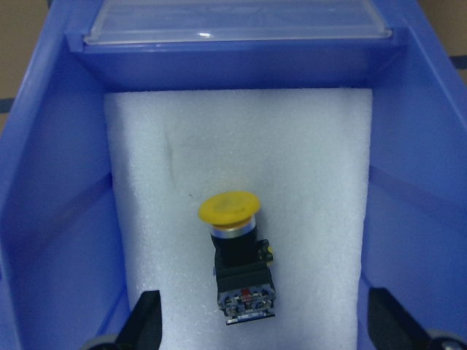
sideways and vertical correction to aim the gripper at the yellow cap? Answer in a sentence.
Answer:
Aiming the tool tip at the yellow cap without moving forward requires 1.6 cm to the left and 3.3 cm up.
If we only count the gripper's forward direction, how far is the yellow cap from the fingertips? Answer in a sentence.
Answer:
For the fingertips to be even with the yellow cap, the arm must advance 4.6 cm.
